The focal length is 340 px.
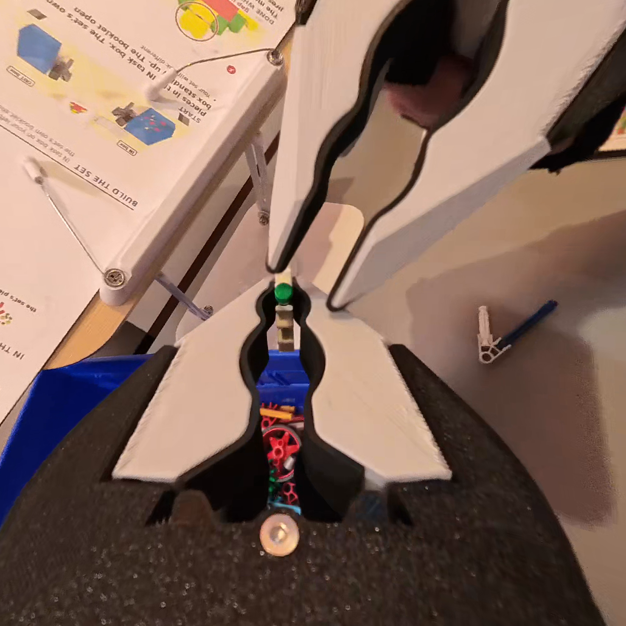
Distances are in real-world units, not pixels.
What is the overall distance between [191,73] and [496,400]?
32.2cm

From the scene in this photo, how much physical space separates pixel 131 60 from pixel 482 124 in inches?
9.92

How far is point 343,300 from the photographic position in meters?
0.104

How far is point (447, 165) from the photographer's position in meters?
0.087

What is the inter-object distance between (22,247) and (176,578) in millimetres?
230

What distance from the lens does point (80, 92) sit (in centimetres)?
21.3

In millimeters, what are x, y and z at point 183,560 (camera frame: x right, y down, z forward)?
(-19, 35, 47)

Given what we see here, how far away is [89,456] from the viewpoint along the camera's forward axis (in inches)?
2.47

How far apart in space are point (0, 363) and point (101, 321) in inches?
2.28

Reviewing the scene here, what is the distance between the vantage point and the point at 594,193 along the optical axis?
0.303 m

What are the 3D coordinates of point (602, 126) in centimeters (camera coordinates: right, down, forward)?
(7.7, -5.0, 9.9)

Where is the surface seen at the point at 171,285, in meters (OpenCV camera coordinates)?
(-0.115, -0.022, 0.266)

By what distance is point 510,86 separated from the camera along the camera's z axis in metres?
0.083

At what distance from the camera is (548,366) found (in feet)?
0.848

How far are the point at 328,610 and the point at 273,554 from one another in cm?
1.0

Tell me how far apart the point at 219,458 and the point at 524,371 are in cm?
26.1

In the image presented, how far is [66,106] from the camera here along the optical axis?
20.9 cm

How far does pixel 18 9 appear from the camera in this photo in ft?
0.671
